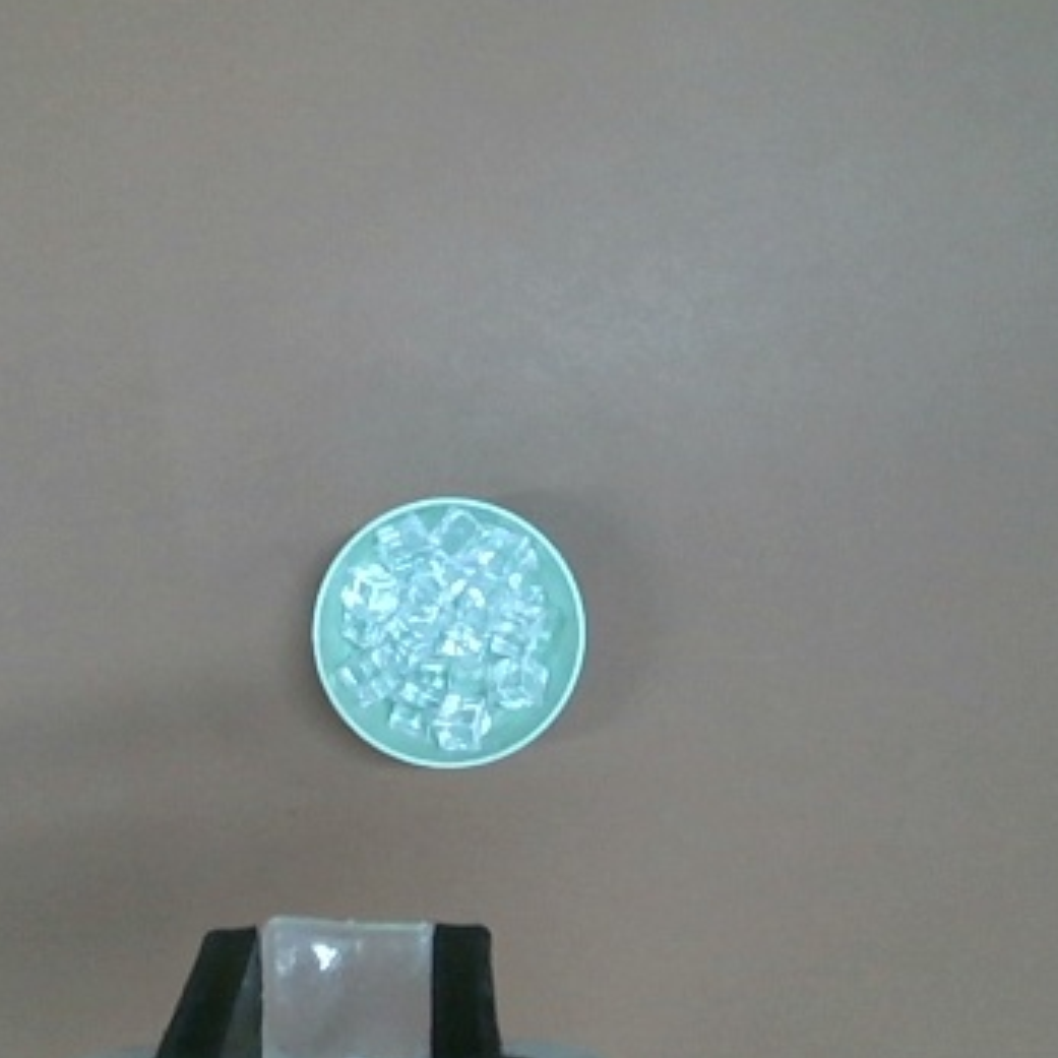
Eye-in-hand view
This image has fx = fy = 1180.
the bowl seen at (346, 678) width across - 5.4 in
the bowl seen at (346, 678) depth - 23.4 in
